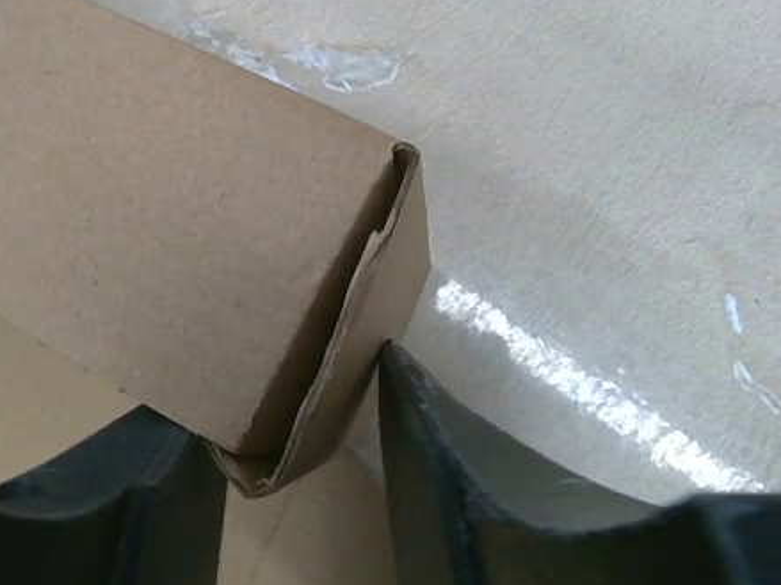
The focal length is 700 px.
Operator: Before grasping the box at <209, 237>, does the gripper need to go left? Answer yes or no.
Robot: Yes.
Operator: I'd like the distance from the camera to the box at <209, 237>. A rough figure will do. Say it as you would aloud.
Robot: Ten centimetres.
